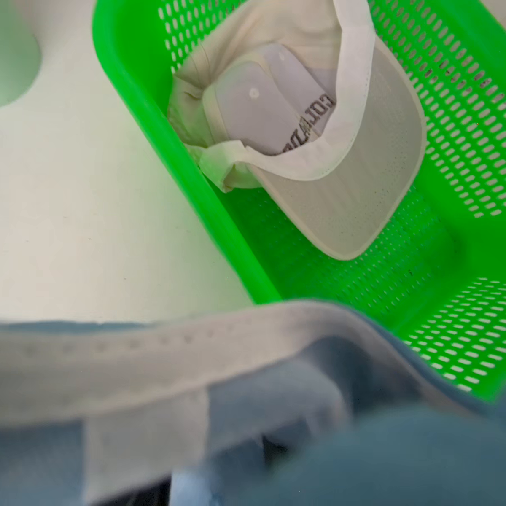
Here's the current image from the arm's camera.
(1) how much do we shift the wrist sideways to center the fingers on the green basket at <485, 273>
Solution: Something like 0.247m to the right.
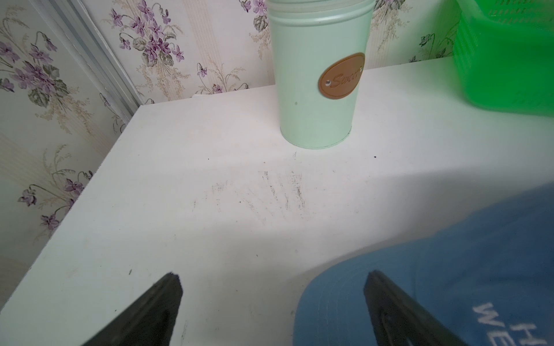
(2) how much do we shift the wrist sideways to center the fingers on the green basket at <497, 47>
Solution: Something like 0.249m to the right.
